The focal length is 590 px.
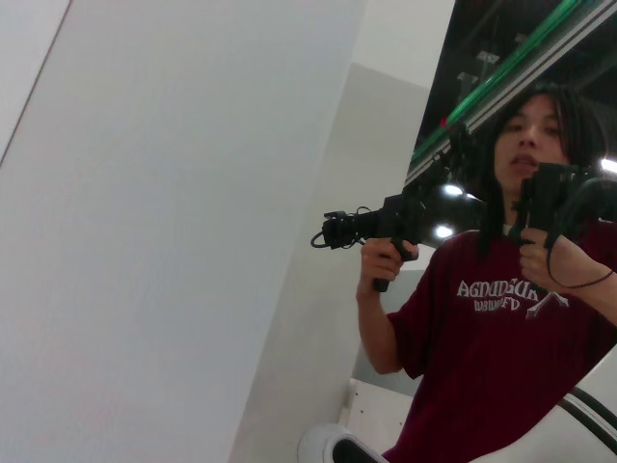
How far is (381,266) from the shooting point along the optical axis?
102.7cm

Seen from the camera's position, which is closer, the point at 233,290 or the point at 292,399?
the point at 233,290

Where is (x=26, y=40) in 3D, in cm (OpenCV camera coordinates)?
(-35.2, -24.7, 75.7)

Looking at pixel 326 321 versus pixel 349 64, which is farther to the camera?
pixel 326 321

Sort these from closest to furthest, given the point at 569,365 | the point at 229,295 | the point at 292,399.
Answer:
the point at 229,295 < the point at 569,365 < the point at 292,399

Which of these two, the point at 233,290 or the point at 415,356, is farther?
the point at 415,356

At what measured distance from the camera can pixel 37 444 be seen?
720mm

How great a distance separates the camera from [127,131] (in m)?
0.807

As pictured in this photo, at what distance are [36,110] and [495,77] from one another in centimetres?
336.9

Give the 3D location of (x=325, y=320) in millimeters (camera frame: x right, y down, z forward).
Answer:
(73, 272, 1842)

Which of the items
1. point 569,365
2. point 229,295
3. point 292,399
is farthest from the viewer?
point 292,399

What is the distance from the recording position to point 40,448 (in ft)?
2.361

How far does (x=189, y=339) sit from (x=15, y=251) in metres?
0.247

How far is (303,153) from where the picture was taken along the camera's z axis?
2.768 feet

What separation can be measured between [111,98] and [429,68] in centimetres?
141.7

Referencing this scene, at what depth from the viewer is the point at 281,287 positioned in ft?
2.642

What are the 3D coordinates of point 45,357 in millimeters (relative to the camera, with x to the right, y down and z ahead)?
(-320, 154, 740)

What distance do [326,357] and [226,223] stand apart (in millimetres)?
1110

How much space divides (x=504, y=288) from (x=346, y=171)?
2.971 ft

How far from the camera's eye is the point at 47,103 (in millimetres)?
798

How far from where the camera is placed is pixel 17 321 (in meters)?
0.743

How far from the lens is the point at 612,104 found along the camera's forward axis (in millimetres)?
3435

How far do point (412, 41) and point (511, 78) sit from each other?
5.832 feet
